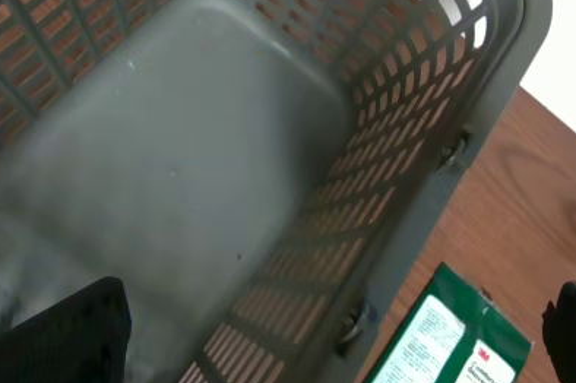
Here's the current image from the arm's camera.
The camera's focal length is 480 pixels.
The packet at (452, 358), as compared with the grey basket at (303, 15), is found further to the right in the image.
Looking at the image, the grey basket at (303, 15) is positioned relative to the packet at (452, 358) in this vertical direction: up.
